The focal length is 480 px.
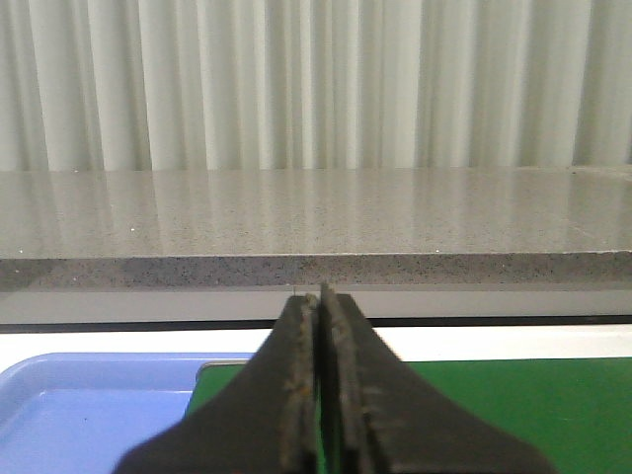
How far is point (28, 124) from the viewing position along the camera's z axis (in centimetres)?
111.3

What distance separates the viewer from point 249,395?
0.075 meters

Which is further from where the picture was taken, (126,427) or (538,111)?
(538,111)

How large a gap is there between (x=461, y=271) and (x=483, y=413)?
254mm

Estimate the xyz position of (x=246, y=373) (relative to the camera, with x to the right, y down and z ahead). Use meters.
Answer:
(-0.012, 0.027, 0.083)

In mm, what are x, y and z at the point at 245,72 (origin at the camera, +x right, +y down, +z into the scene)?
(-157, -313, 1069)

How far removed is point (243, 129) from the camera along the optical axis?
3.629 feet

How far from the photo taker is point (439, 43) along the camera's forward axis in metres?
1.033

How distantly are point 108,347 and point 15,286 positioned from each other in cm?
14.0

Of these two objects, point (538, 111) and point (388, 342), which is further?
point (538, 111)

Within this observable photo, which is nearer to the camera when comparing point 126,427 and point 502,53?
point 126,427

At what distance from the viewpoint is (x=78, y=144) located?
1127 mm

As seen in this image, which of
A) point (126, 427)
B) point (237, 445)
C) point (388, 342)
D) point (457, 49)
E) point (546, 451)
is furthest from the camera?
point (457, 49)

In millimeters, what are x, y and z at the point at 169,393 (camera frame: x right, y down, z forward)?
(-140, 170, 464)

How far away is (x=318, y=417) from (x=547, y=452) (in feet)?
0.822

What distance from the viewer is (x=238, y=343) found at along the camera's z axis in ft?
1.830

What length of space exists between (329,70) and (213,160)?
328mm

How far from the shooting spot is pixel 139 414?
0.435m

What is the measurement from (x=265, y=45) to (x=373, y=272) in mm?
651

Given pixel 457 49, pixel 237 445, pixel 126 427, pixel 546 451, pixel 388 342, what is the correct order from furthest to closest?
pixel 457 49 > pixel 388 342 > pixel 126 427 > pixel 546 451 > pixel 237 445

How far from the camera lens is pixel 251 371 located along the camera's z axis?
0.084 m

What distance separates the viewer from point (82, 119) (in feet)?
3.673

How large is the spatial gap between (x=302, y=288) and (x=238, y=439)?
521 mm
